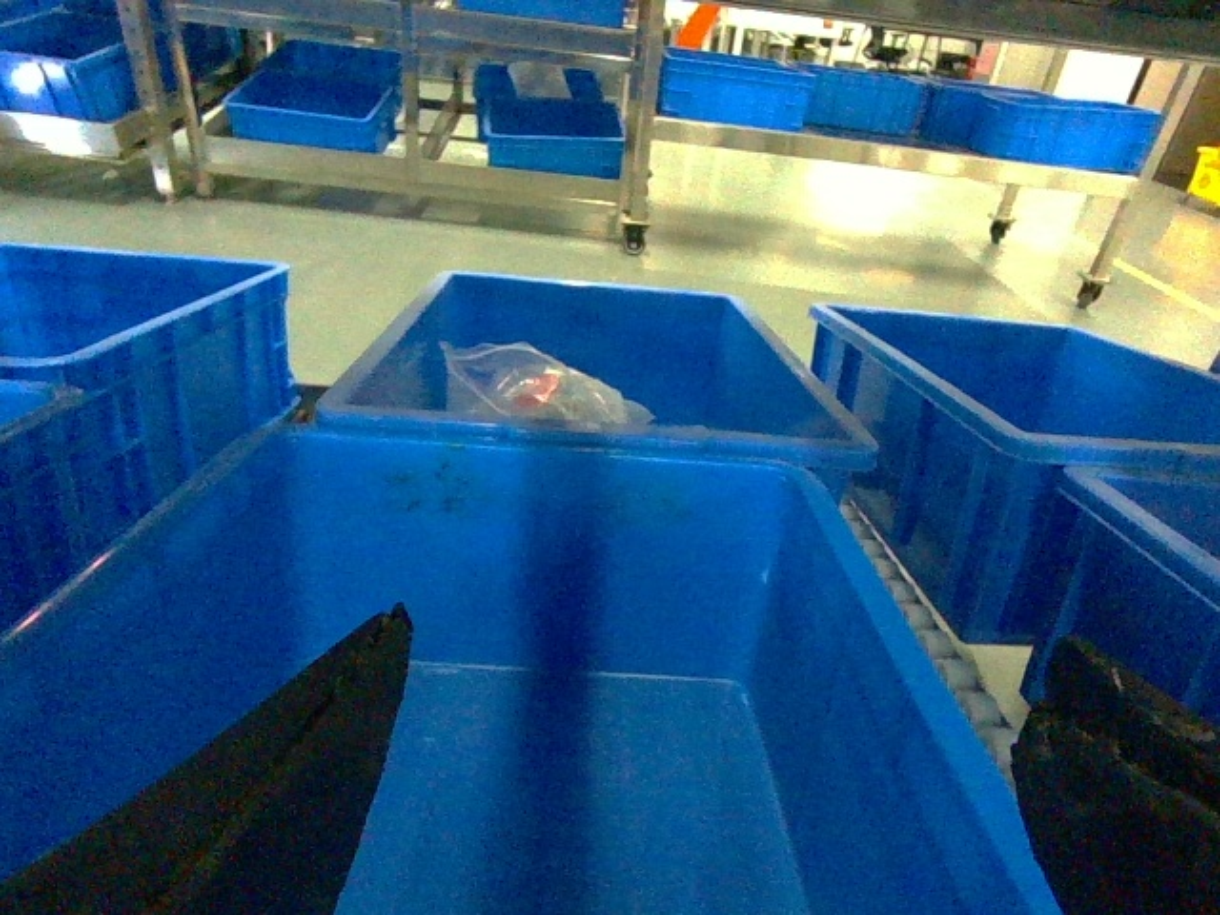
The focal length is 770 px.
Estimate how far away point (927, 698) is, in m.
0.264
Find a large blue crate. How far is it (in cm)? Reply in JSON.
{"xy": [717, 380], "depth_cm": 89.2}
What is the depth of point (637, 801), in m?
0.412
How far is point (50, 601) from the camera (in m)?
0.274
